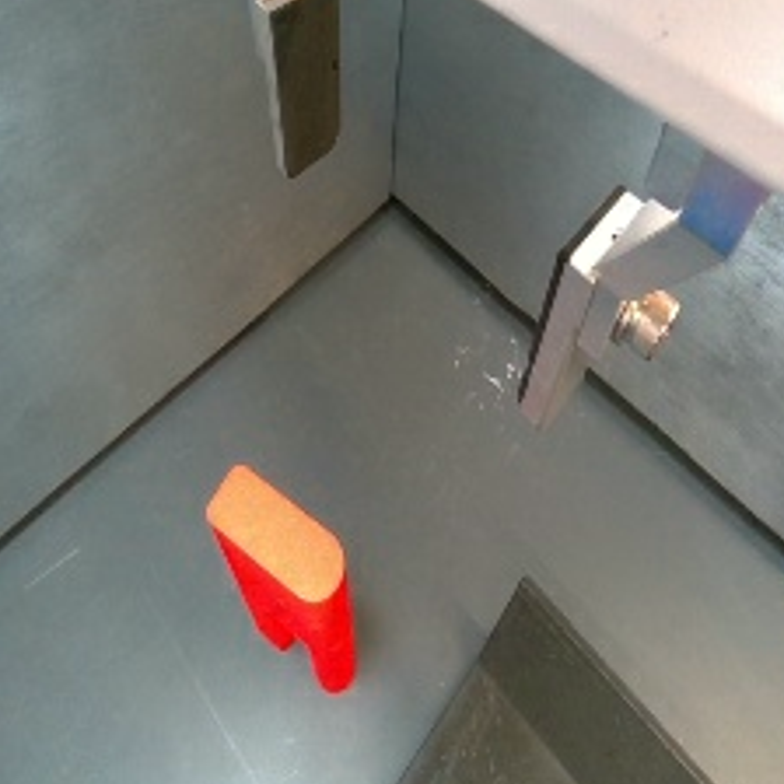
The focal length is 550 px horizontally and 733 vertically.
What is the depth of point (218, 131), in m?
0.34
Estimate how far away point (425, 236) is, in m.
0.40
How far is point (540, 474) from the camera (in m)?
0.31
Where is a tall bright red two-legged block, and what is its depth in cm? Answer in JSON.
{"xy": [292, 572], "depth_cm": 18.5}
